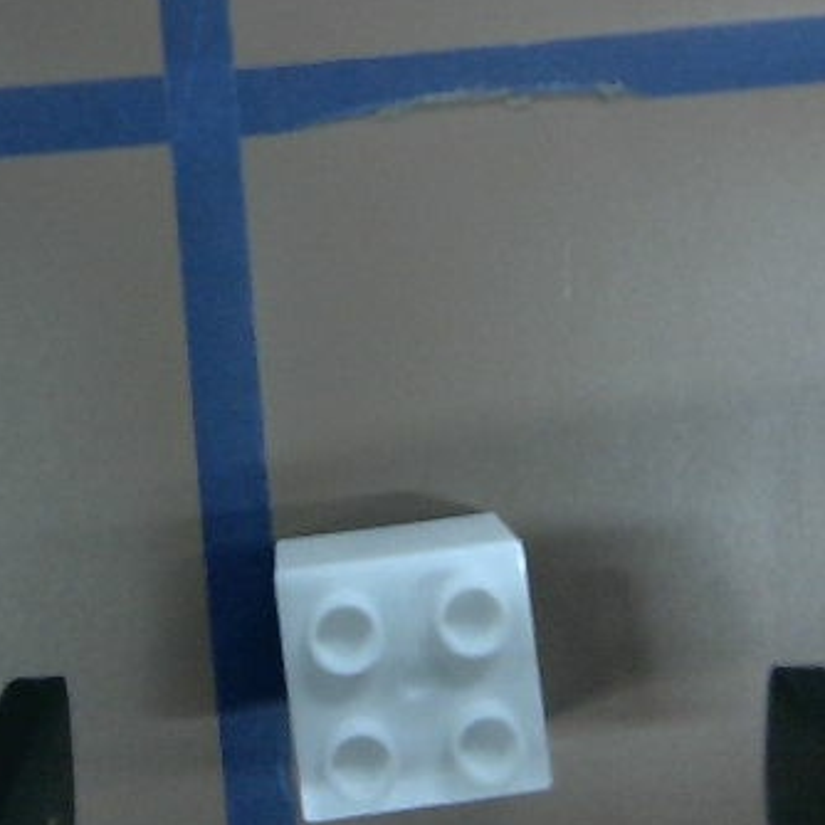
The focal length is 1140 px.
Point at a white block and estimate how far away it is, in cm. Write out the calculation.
Location: (406, 628)
Endpoints: (286, 681), (534, 650)
Size in the image = √((534 - 286)² + (681 - 650)²) = 250 px
Real size ≈ 3.2 cm
Depth = focal length · real size / size in the image = 1140 · 3.2 / 250 = 14.6 cm
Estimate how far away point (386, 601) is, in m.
0.15
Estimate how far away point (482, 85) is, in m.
0.17
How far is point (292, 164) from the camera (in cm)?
17.3
